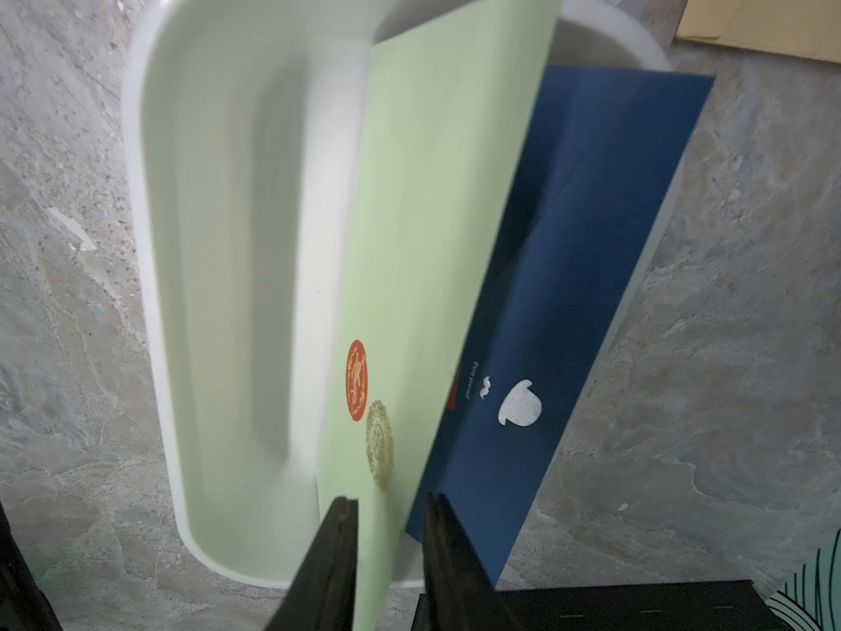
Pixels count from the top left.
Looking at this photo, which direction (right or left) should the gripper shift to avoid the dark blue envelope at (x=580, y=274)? left
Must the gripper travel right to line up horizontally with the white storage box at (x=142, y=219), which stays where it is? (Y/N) N
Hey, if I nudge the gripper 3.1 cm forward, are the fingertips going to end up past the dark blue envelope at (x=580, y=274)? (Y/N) N
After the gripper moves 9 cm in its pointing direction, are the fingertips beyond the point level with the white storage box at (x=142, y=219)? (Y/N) Y
